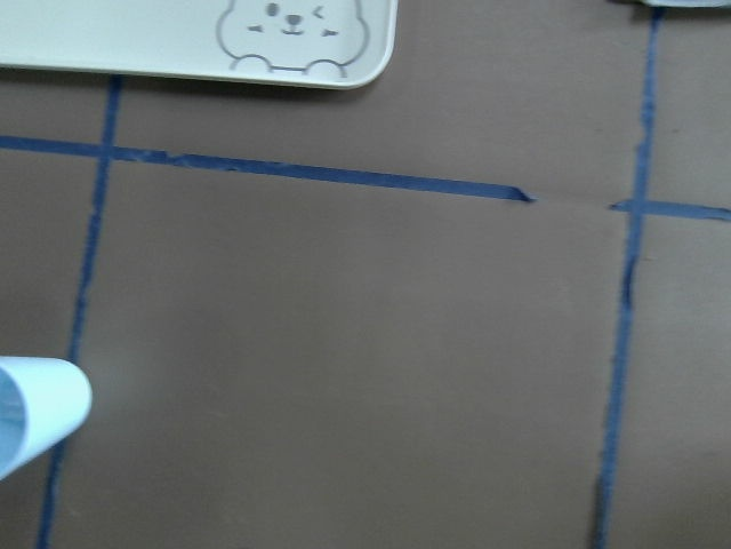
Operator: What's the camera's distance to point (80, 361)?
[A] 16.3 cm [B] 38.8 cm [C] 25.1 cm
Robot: [B] 38.8 cm
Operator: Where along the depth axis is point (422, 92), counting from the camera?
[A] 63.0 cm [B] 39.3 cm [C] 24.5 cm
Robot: [B] 39.3 cm
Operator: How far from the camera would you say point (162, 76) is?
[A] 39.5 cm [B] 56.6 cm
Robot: [A] 39.5 cm
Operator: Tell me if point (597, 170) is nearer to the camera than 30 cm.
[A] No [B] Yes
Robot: [A] No
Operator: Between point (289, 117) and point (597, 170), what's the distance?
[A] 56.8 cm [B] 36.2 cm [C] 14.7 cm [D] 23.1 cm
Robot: [D] 23.1 cm
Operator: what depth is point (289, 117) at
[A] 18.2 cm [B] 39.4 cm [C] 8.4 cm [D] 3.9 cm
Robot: [B] 39.4 cm
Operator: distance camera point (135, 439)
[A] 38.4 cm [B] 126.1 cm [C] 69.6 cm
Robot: [A] 38.4 cm
